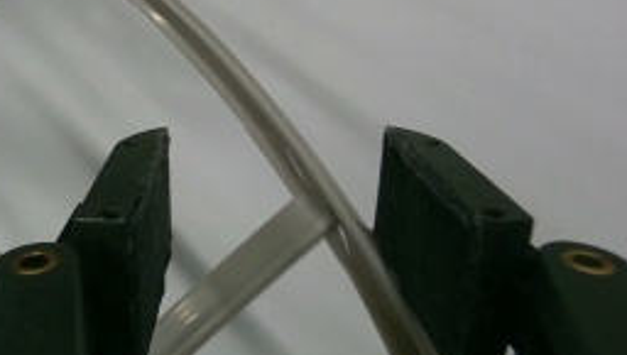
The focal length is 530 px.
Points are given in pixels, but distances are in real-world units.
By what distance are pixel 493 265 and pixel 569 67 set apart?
225mm

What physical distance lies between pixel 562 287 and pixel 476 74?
21.2cm

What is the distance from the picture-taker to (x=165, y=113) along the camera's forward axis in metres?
0.246

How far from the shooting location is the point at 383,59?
26.8cm

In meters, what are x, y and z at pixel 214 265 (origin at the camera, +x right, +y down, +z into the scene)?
(-0.040, 0.035, 0.210)

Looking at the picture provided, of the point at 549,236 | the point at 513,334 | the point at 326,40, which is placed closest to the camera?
the point at 513,334

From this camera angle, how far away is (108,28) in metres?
0.274

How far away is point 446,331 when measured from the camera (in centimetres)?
8.1

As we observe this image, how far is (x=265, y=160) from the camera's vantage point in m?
0.235

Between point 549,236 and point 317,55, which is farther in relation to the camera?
point 317,55

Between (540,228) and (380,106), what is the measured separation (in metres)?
0.082

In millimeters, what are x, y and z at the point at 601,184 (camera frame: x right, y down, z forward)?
(114, 2, 236)

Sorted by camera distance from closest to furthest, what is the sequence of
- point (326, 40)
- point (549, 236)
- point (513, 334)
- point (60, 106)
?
1. point (513, 334)
2. point (549, 236)
3. point (60, 106)
4. point (326, 40)

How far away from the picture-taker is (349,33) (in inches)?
10.86

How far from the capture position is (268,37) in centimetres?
27.3

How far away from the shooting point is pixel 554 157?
0.242 meters

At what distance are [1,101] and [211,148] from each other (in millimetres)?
114

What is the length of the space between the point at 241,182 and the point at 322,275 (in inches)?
2.06

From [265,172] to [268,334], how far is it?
68 mm

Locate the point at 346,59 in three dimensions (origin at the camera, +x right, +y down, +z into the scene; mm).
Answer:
(16, -59, 266)

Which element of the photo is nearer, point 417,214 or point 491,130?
point 417,214

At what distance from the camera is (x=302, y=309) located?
0.204 meters

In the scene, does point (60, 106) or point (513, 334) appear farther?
point (60, 106)
